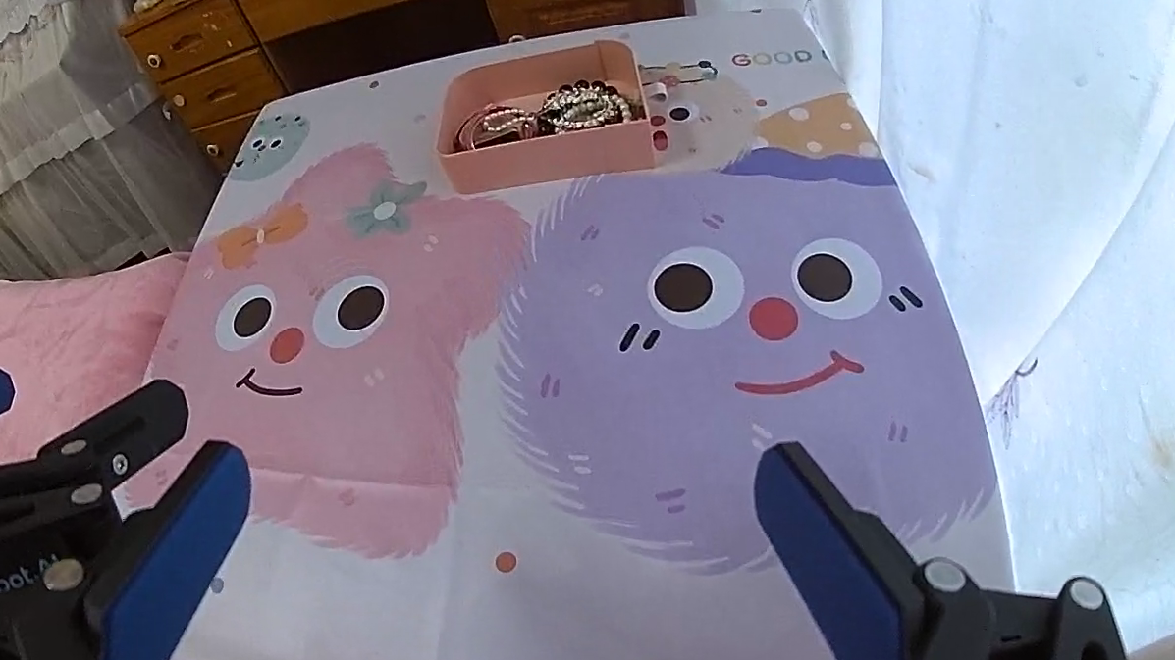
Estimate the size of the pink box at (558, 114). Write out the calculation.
True size ≈ 18.4 cm
Edge pixels: (439, 131), (644, 102)
Apparent size = √((644 - 439)² + (131 - 102)²) = 207 px
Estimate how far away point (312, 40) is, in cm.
130.1
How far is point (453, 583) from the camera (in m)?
0.321
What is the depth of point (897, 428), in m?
0.296
